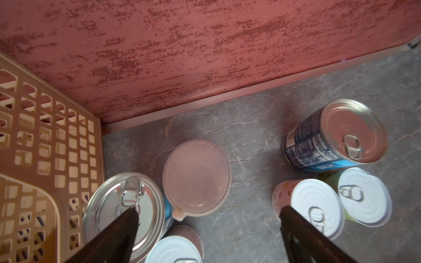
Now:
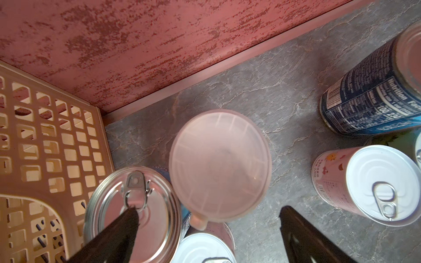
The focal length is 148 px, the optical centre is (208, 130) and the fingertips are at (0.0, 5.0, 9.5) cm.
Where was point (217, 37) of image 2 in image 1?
[209, 79]
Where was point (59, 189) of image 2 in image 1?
[61, 185]
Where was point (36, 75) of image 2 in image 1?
[59, 87]
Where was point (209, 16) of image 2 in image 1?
[205, 66]
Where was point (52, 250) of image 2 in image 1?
[32, 244]
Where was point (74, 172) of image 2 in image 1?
[73, 172]
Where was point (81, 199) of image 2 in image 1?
[75, 197]
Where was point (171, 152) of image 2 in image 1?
[166, 164]
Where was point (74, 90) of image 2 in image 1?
[84, 102]
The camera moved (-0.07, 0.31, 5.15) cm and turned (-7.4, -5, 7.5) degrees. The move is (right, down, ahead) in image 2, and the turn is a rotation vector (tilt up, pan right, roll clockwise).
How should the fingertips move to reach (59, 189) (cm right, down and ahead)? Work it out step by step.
Match in image 1: (61, 185)
Lens distortion: small
Without the rotation = (61, 185) rotated by (7.4, 5, -7.5) degrees = (96, 177)
Shift in x = 96 - 59 = 37 px
Pixels from centre = 96 - 208 = -112 px
Depth = (focal length · move right - pixels from centre · move ahead) / shift = (148 · (-0.07) - (-112) · 5.15) / 37 = (-10.36 - (-576.8)) / 37 = 566.44 / 37 = 15.3 cm
Right of the camera ≈ -15.5 cm
Down from the camera ≈ 5.8 cm
From the fingertips = (right, down, depth) - fingertips = (-15.5, 5.8, 15.3) - (0.0, 5.0, 9.5) = (-15.5, 0.8, 5.8) cm
If I closed now, would that point be between the fingertips? no
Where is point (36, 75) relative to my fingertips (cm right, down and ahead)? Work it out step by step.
Match in image 1: (59, 87)
Lens distortion: small
Without the rotation = (59, 87) rotated by (7.4, 5, -7.5) degrees = (73, 88)
Shift in x = 73 - 36 = 37 px
Pixels from centre = 73 - 208 = -135 px
Depth = (focal length · move right - pixels from centre · move ahead) / shift = (148 · (-0.07) - (-135) · 5.15) / 37 = (-10.36 - (-695.25)) / 37 = 684.89 / 37 = 18.5 cm
Right of the camera ≈ -21.6 cm
Down from the camera ≈ -6.5 cm
From the fingertips = (right, down, depth) - fingertips = (-21.6, -6.5, 18.5) - (0.0, 5.0, 9.5) = (-21.6, -11.5, 9.0) cm
If I closed now, would that point be between the fingertips? no
